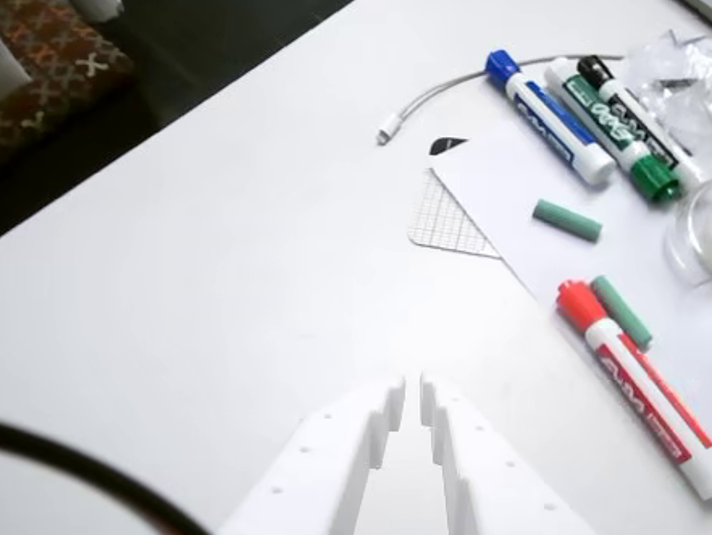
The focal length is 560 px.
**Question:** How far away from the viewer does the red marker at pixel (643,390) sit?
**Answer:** 10.3 inches

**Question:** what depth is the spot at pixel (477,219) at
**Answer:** 13.3 inches

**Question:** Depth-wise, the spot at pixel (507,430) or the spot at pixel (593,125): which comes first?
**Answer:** the spot at pixel (507,430)

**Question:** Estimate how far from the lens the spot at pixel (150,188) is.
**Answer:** 15.6 inches

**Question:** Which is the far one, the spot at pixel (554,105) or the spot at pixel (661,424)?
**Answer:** the spot at pixel (554,105)

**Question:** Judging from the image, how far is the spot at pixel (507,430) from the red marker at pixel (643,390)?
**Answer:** 2.7 inches

